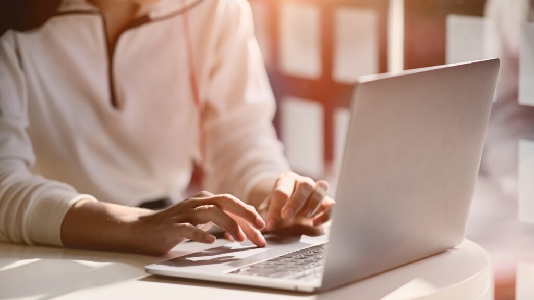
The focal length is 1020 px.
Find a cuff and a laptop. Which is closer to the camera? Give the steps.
Cuff: at (50, 215), depth ≈ 129.6 cm
Laptop: at (378, 187), depth ≈ 104.1 cm
Compare the depths: 104.1 < 129.6
Closer: laptop
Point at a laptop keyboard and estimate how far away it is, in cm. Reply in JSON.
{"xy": [290, 265], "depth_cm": 111.4}
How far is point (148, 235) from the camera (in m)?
1.23
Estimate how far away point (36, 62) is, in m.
1.69
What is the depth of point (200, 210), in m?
1.21
